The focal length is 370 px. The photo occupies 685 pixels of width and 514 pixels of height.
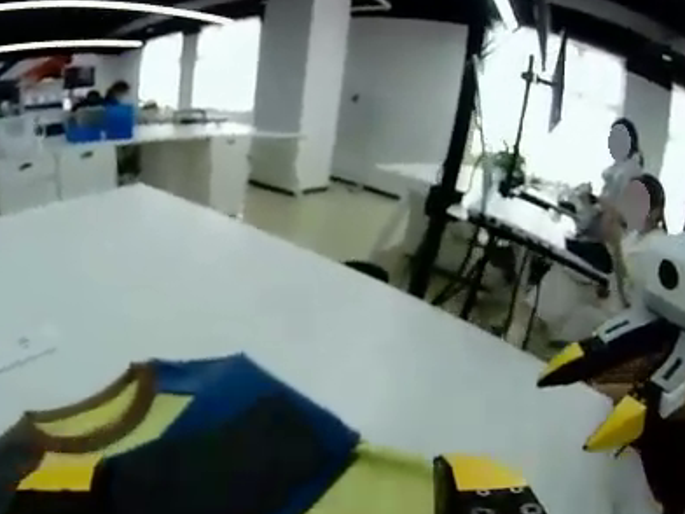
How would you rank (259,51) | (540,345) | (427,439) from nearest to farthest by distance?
(427,439) < (540,345) < (259,51)

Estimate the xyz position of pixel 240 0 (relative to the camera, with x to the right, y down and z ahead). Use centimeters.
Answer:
(-114.1, -350.2, 399.4)

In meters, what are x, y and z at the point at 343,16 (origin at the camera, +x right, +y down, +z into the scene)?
(0.153, -2.839, 3.727)

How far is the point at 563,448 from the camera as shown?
1.006 feet

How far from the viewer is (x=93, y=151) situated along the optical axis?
1.802m

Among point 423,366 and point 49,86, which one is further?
point 49,86

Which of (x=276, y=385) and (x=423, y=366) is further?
(x=423, y=366)

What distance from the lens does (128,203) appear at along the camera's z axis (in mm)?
748

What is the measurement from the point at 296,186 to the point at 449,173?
11.487 ft

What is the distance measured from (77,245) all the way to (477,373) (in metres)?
0.635

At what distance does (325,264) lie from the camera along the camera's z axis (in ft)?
1.977

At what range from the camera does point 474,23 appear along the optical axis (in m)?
0.576

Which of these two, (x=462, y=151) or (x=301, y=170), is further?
(x=301, y=170)

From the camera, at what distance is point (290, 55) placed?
3618 mm

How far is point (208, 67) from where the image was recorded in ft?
15.617

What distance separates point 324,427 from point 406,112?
452.6 centimetres

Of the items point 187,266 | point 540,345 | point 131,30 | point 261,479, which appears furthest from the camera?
point 131,30

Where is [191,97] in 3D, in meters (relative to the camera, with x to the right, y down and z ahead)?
(-2.186, -2.549, 5.024)

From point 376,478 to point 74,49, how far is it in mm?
7166

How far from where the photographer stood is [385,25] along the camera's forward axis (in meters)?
4.073

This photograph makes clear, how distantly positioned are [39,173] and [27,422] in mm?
2056

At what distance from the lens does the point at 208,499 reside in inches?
7.82

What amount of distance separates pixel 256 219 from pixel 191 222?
250.5 centimetres
